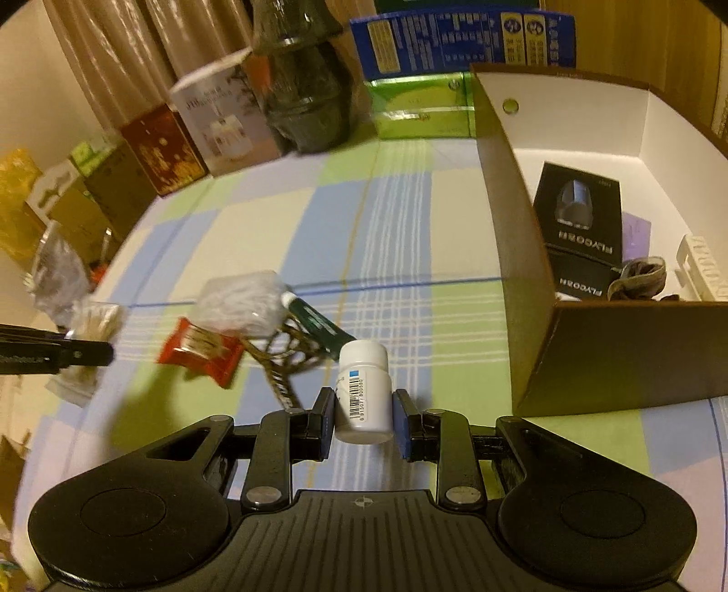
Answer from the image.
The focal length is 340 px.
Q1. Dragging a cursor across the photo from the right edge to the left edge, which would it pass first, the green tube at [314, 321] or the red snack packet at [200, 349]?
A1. the green tube

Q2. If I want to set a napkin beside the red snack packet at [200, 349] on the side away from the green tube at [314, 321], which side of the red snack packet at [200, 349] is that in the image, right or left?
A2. left

